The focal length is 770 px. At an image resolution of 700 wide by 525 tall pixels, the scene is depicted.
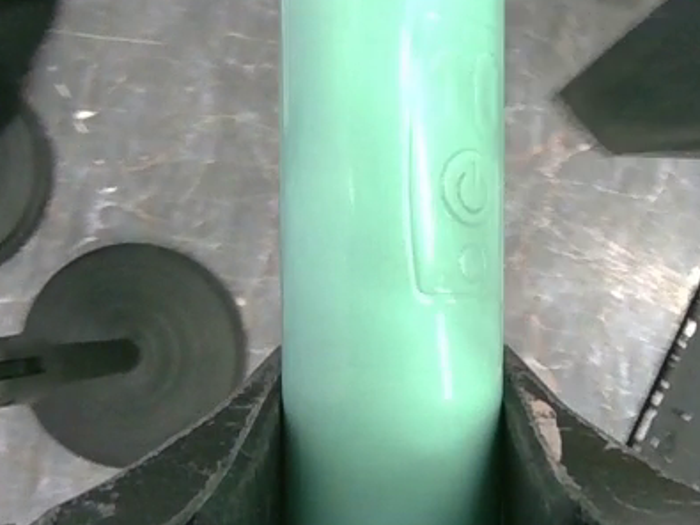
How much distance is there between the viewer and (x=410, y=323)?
0.332 ft

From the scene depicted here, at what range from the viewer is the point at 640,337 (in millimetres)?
396

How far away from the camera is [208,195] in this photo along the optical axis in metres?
0.406

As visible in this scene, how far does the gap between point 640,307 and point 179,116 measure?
0.264 m

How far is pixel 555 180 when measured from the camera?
1.322 ft

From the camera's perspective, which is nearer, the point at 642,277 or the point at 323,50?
the point at 323,50

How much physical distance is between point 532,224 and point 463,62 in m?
0.310

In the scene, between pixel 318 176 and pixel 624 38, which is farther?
pixel 624 38

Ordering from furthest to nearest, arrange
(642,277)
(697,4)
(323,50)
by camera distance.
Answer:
(642,277)
(697,4)
(323,50)

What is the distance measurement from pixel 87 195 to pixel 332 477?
33.8 centimetres

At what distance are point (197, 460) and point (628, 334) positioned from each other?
34.8 centimetres

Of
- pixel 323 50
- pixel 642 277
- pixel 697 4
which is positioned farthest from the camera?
pixel 642 277

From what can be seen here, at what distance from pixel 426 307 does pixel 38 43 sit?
0.356 m

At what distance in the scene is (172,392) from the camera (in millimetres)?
382

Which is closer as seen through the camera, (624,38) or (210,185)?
(624,38)

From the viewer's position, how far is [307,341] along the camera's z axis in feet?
0.349

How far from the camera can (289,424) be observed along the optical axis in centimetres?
11.0

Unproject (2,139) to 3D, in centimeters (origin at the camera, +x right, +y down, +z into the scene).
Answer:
(-17.2, -6.1, 39.2)

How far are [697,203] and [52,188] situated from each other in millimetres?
340

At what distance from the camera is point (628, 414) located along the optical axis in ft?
1.289

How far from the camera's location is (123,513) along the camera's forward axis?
7.3cm

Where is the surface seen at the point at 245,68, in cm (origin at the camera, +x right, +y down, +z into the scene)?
(-5.5, -10.3, 41.1)

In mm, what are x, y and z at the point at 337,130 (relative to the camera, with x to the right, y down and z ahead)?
(-1, -18, 102)
